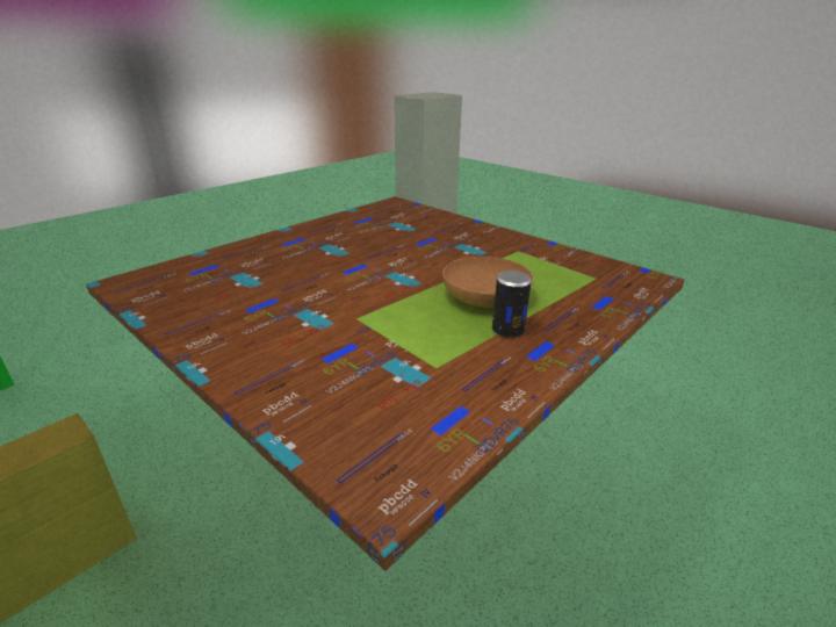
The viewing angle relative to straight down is 61°.
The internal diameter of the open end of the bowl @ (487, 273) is 20 centimetres.
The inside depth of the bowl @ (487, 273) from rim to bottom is 6 centimetres.
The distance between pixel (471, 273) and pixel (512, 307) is 27 centimetres.
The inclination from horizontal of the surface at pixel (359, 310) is 0°.
